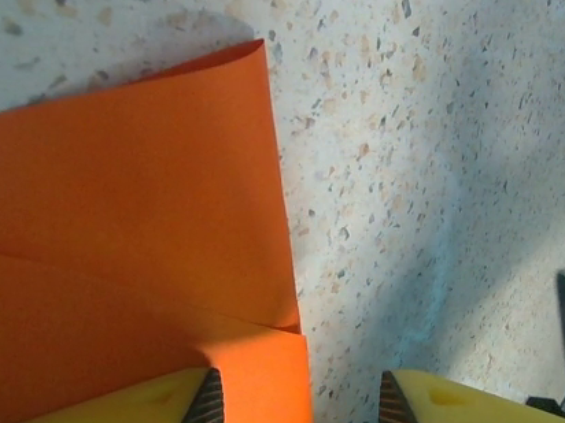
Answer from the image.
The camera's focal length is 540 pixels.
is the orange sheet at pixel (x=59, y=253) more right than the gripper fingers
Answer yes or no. No.
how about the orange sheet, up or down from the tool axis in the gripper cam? Up.
